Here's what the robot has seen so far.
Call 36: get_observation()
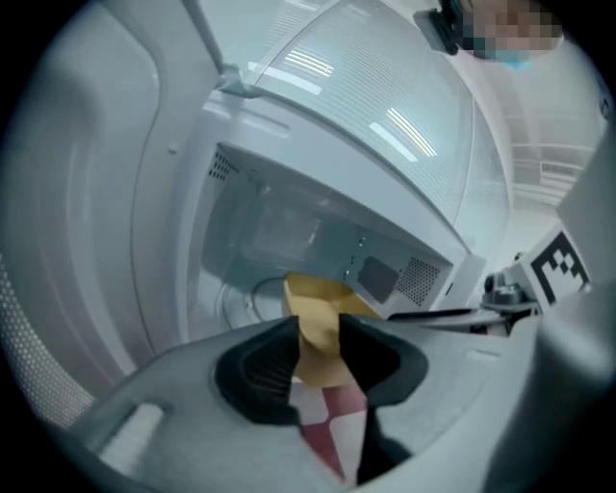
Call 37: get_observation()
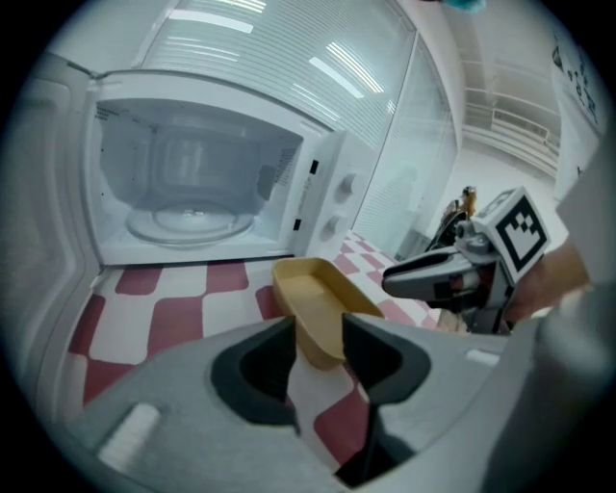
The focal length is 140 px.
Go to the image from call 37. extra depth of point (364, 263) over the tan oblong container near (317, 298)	6.2 inches
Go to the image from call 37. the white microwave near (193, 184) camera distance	12.8 inches
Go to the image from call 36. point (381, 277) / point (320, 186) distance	10.9 inches
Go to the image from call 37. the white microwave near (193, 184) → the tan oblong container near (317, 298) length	17.5 inches
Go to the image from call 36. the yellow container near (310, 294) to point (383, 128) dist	24.3 inches
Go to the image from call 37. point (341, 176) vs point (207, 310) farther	Point (341, 176)
